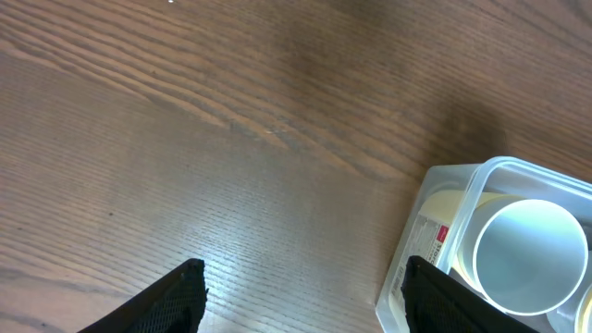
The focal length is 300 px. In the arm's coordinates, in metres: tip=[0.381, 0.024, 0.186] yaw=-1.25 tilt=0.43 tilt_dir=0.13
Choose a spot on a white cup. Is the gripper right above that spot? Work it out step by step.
White cup: pixel (523, 251)
Going straight down, the gripper lands at: (279, 195)
Gap right in the picture ≈ 0.187 m
Gap up in the picture ≈ -0.034 m
Picture right, in the arm's axes = (cos(yaw), sin(yaw)) = (cos(-1.25), sin(-1.25)) = (0.315, -0.949)
Picture up, in the arm's axes = (-sin(yaw), cos(yaw)) = (0.949, 0.315)
Move = gap right × picture right + gap up × picture up = 0.187 × (0.315, -0.949) + (-0.034) × (0.949, 0.315) = (0.027, -0.188) m
Target = tip + move = (0.381, 0.024) + (0.027, -0.188) = (0.408, -0.164) m
Length of the move = √(0.027² + (-0.188)²) = 0.190 m
Lined up (within 0.02 m)? 0.190 ≥ 0.02, so no
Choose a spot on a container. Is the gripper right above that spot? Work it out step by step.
Container: pixel (506, 176)
Going straight down, the gripper lands at: (279, 195)
Gap right in the picture ≈ 0.160 m
Gap up in the picture ≈ 0.025 m
Picture right, in the arm's axes = (cos(yaw), sin(yaw)) = (cos(-1.25), sin(-1.25)) = (0.315, -0.949)
Picture up, in the arm's axes = (-sin(yaw), cos(yaw)) = (0.949, 0.315)
Move = gap right × picture right + gap up × picture up = 0.160 × (0.315, -0.949) + 0.025 × (0.949, 0.315) = (0.074, -0.144) m
Target = tip + move = (0.381, 0.024) + (0.074, -0.144) = (0.455, -0.120) m
Length of the move = √(0.074² + (-0.144)²) = 0.162 m
Lined up (within 0.02 m)? 0.162 ≥ 0.02, so no
